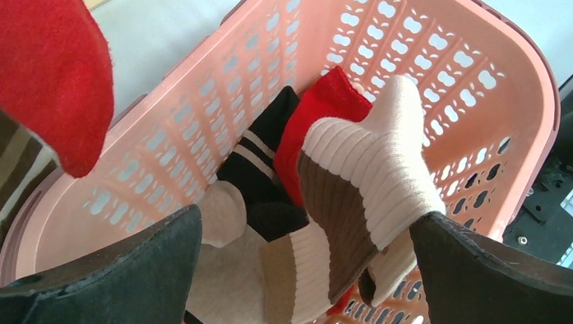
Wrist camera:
Q: For the log: distance between the spot at pixel (280, 212) and the pink basket near (501, 30)?
A: ~19.9 cm
Q: checking depth order, the pink basket near (501, 30) or the spot at pixel (427, 221) nearer the camera?
A: The spot at pixel (427, 221)
Q: Where along the depth axis is the spot at pixel (280, 212), counting from the camera?
A: ~28.4 cm
Q: How far into the scene is the spot at pixel (293, 219), counting from the camera?
A: ~28.5 cm
Q: ok so the spot at pixel (100, 258) and the spot at pixel (191, 31), which one is further away from the camera in this shot
A: The spot at pixel (191, 31)
Q: Quick one: depth of the spot at pixel (231, 265)?
A: ~26.6 cm
Q: Depth of the spot at pixel (139, 118) from the viewer?
A: ~18.6 cm
